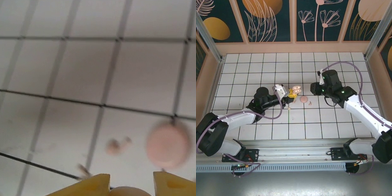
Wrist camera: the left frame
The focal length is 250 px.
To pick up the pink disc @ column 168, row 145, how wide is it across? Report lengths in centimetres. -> 4.8 centimetres wide.
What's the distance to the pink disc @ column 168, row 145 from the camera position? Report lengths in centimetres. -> 27.5 centimetres, roughly.
